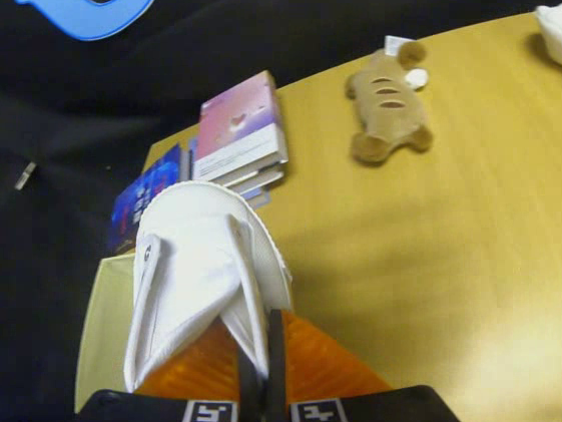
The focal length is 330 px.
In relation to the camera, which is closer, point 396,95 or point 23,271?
point 396,95

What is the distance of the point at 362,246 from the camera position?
42.3cm

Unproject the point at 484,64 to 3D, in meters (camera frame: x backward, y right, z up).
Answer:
(-0.437, 0.360, 0.279)

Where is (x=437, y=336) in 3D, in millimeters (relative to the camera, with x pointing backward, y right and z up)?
(-317, 176, -165)

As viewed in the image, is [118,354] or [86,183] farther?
[86,183]

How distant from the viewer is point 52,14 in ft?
1.573

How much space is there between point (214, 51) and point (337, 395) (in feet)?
2.445

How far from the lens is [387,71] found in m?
0.467

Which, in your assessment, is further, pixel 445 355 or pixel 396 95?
pixel 396 95

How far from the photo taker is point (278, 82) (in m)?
0.720

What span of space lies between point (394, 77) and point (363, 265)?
329 mm

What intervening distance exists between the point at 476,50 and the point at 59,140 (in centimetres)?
115.2

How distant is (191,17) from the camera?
0.554 meters

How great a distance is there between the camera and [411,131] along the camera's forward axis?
0.418 m

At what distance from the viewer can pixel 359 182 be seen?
1.544 feet

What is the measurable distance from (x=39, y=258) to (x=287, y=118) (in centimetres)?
90.1

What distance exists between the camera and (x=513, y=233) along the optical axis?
1.048ft

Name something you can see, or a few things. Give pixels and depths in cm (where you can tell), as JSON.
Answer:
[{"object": "translucent orange ribbed panel", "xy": [317, 363], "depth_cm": 10.0}, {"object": "brown plush toy", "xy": [386, 106], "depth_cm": 43.1}, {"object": "white fabric shoe", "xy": [200, 268]}, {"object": "light wooden counter", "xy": [517, 241], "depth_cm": 31.2}, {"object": "blue printed booklet", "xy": [143, 196]}]
